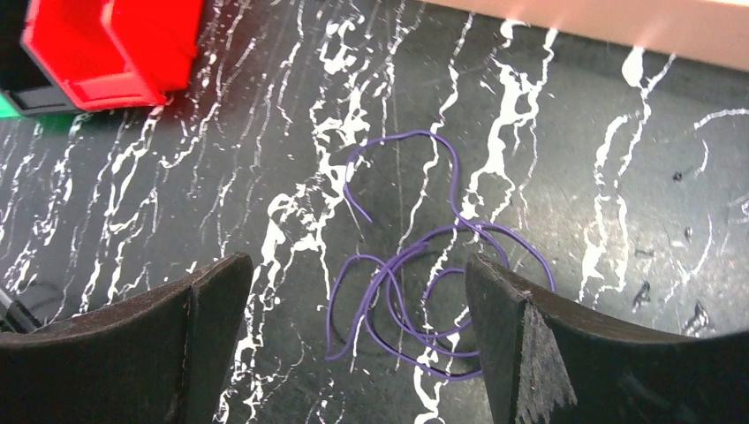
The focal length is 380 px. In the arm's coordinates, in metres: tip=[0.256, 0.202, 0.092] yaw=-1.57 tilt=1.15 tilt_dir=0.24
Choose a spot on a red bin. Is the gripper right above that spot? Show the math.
Red bin: pixel (117, 35)
Going straight down, the gripper lands at: (425, 273)
Gap right in the image ≈ -0.203 m
Gap up in the image ≈ 0.175 m
Image right, in the arm's axes = (cos(yaw), sin(yaw)) = (cos(-1.57), sin(-1.57)) = (0.001, -1.000)
Image up, in the arm's axes = (-sin(yaw), cos(yaw)) = (1.000, 0.001)
Move = gap right * image right + gap up * image up = -0.203 * (0.001, -1.000) + 0.175 * (1.000, 0.001) = (0.175, 0.203) m
Target = tip + move = (0.256, 0.202) + (0.175, 0.203) = (0.431, 0.405) m
Distance to move = sqrt(0.175^2 + 0.203^2) = 0.268 m
Lined up (within 0.02 m)? 0.268 >= 0.02, so no
